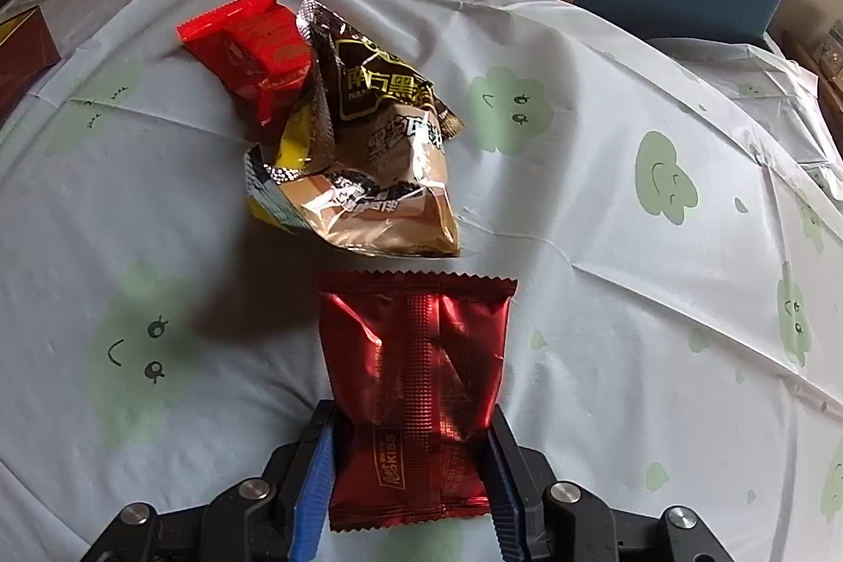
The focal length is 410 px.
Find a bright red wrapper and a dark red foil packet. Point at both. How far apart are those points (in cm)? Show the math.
Bright red wrapper: pixel (250, 45), depth ≈ 15.4 cm
Dark red foil packet: pixel (415, 382), depth ≈ 10.4 cm
Gap in the image plane ≈ 16.3 cm
Depth gap = 15.4 - 10.4 = 5.0 cm
Total distance = √(gap in the image plane² + depth gap²) = √(16.3² + 5.0²) = 17.0 cm
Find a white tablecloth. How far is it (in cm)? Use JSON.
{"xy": [640, 309], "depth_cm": 14.8}
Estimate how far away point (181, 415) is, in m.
0.113
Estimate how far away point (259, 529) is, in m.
0.069
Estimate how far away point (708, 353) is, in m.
0.145
